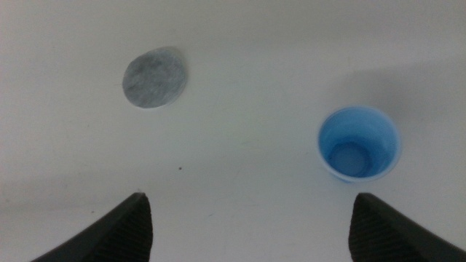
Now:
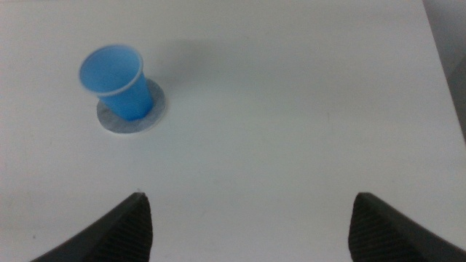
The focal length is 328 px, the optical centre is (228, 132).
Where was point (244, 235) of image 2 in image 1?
[275, 187]
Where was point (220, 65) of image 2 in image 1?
[232, 24]
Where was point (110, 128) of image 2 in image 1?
[137, 104]
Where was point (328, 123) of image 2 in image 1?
[348, 67]
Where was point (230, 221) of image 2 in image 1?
[261, 176]
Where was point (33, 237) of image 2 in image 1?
[91, 210]
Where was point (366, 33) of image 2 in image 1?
out of view
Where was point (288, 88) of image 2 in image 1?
[304, 37]
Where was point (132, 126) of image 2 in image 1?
[157, 99]
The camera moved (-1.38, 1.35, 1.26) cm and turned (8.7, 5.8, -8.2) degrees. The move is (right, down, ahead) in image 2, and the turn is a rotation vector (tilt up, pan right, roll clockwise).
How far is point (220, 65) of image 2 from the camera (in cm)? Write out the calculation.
In image 1: (232, 24)
Lens distortion: small
Corrected for the turn = (232, 24) rotated by (-8.7, -5.8, 8.2) degrees = (211, 76)
Parallax in y = 76 - 65 = 11 px
Pixels from centre = 76 - 132 = -56 px
Depth = (focal length * move down - pixels from centre * move ahead) / parallax = (328 * 1.35 - (-56) * 1.26) / 11 = (442.8 - (-70.56)) / 11 = 513.36 / 11 = 46.7 cm
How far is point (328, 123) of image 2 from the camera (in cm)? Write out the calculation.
In image 1: (348, 67)
Lens distortion: small
Corrected for the turn = (348, 67) rotated by (-8.7, -5.8, 8.2) degrees = (314, 133)
Parallax in x = 314 - 328 = -14 px
Pixels from centre = 314 - 228 = 86 px
Depth = (focal length * move right - pixels from centre * move ahead) / parallax = (328 * (-1.38) - 86 * 1.26) / (-14) = (-452.64 - 108.36) / (-14) = -561 / (-14) = 40.1 cm
